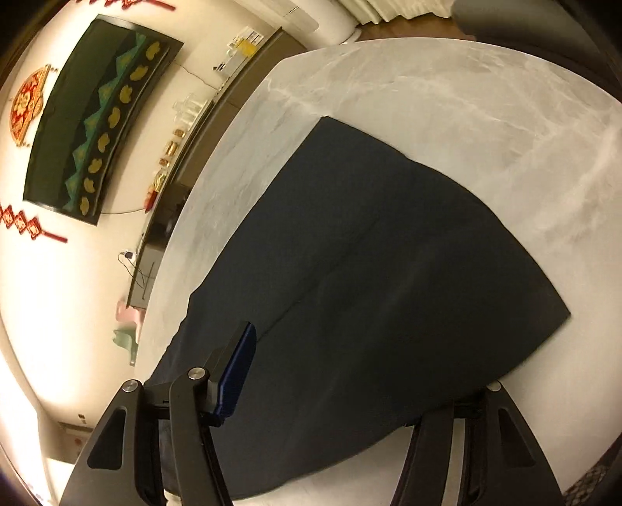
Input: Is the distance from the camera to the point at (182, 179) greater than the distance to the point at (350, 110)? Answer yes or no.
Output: yes
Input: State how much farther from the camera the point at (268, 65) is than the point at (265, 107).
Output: around 2.3 feet
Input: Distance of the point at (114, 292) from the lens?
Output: around 6.0 feet
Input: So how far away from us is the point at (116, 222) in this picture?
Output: around 5.0 feet
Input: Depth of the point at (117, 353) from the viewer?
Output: around 7.3 feet
